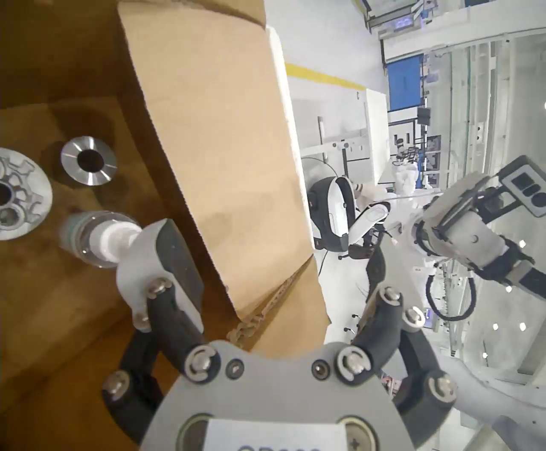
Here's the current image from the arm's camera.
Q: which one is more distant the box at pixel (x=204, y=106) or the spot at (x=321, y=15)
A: spot at (x=321, y=15)
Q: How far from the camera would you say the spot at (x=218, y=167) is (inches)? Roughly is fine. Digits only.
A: 6
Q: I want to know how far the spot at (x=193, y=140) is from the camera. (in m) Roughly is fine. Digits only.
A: 0.13
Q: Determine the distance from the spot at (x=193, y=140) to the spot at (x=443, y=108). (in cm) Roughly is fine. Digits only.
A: 828
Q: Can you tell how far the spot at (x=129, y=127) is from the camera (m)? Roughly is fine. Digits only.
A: 0.21
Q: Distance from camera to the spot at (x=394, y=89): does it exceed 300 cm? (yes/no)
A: Yes
